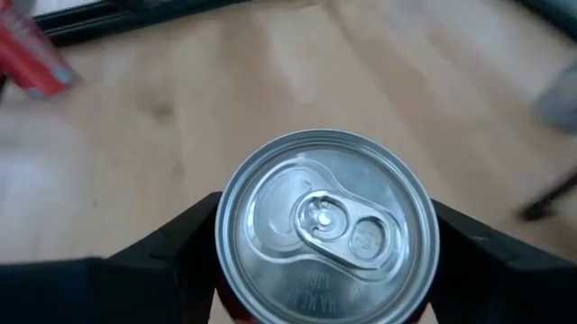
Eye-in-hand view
1. Need depth of pixel column 186, row 65 from the camera. Report lengths in cm.
Roughly 39.7 cm
2. How far back from the lens is pixel column 383, row 110 in cm?
Roughly 32.4 cm
3. As seen in the photo, which lies farther from the camera: pixel column 277, row 183 or pixel column 41, row 219?
Pixel column 41, row 219
4. Is pixel column 413, row 247 nearer to the camera than pixel column 523, row 231, or the other way round?
Pixel column 413, row 247
5. How far back from the lens is pixel column 120, row 175 in cm?
Roughly 30.8 cm
